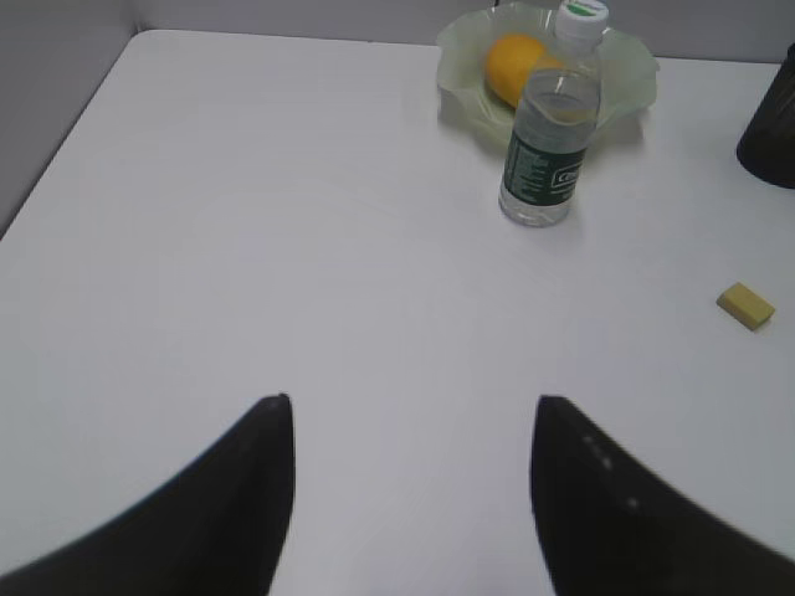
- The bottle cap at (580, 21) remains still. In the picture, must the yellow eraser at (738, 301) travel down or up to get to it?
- up
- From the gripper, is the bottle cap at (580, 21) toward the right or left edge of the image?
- right
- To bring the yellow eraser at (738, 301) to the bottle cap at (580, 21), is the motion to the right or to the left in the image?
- left
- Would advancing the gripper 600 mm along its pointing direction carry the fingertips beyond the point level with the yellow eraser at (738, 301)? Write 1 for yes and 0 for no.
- 1
